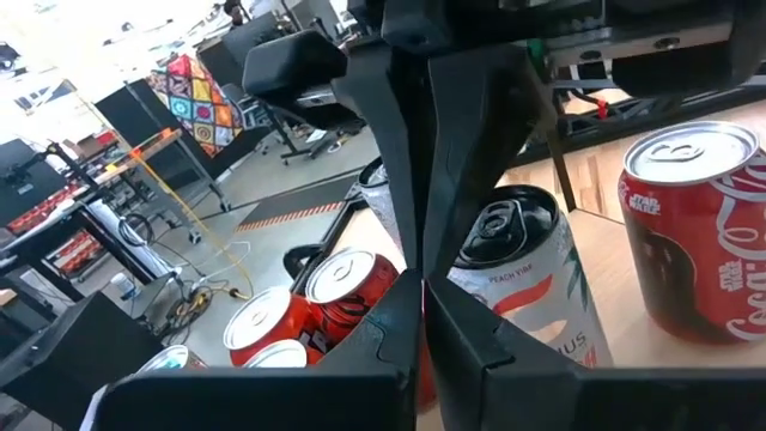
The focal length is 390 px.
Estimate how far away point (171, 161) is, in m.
4.244
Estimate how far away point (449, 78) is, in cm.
12.5
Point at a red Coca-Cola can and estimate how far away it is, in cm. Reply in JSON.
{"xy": [692, 180], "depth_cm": 17.7}
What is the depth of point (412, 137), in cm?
14.2
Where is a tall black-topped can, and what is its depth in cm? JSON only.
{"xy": [517, 268], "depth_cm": 14.7}
